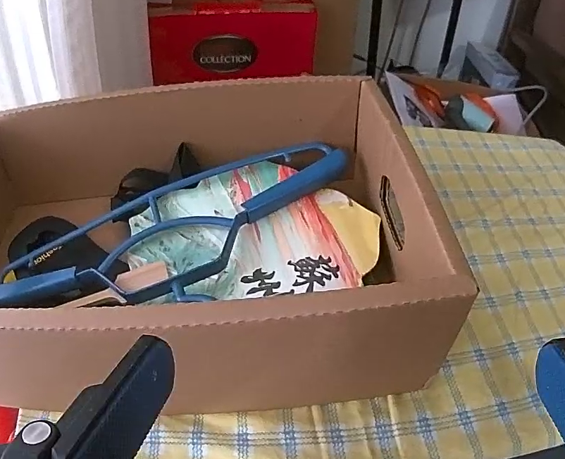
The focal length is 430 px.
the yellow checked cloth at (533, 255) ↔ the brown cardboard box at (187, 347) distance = 0.327 meters
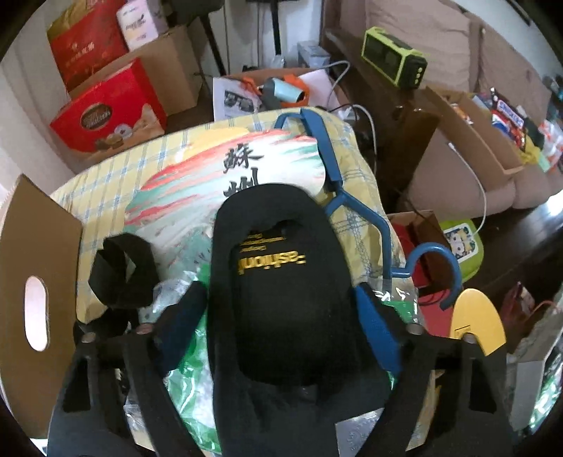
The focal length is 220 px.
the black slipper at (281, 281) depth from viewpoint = 0.111 meters
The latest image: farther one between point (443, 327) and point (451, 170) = point (451, 170)
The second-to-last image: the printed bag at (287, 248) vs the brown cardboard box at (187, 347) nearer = the brown cardboard box
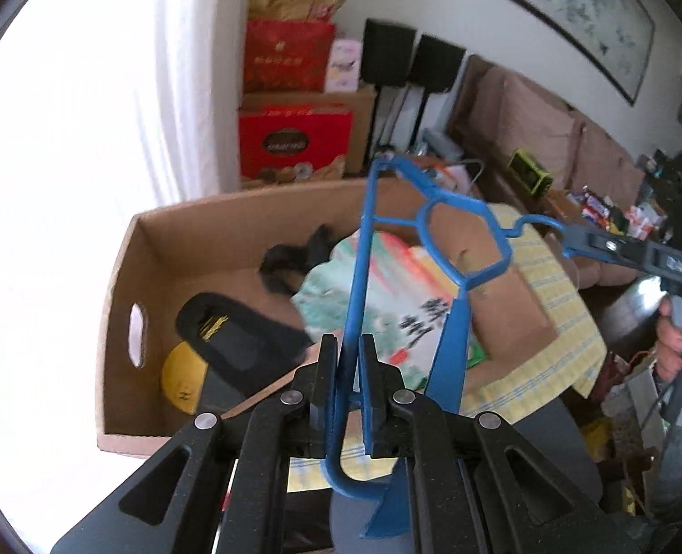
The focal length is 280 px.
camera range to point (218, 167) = 0.362 meters
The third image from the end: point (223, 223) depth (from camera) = 0.333 meters
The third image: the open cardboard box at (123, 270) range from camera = 0.205 meters
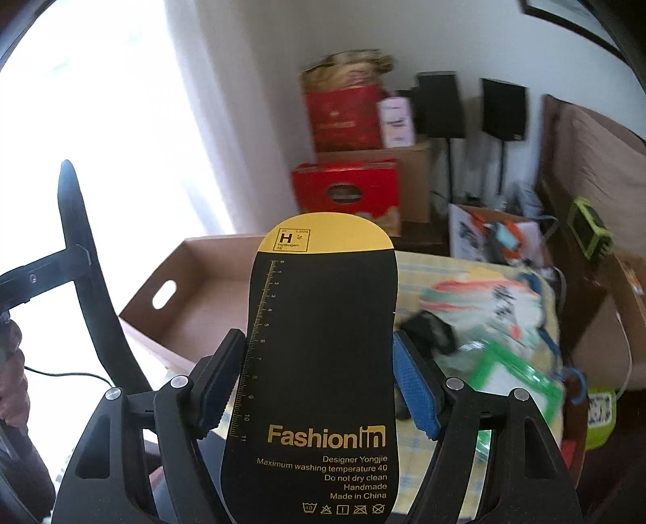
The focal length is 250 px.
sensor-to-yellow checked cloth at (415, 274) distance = 0.399 meters
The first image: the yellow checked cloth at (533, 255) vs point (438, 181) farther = point (438, 181)
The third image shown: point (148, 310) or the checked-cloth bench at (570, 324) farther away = the checked-cloth bench at (570, 324)
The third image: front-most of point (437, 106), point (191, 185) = point (191, 185)
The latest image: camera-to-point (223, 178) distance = 0.463 meters
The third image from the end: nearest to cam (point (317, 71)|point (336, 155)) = point (336, 155)
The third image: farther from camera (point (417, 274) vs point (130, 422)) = point (417, 274)
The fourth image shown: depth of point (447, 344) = 0.261 meters
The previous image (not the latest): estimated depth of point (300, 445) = 0.064 meters
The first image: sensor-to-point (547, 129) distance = 0.811 meters
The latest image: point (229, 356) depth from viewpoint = 0.093 meters
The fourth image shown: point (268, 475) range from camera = 0.076 meters
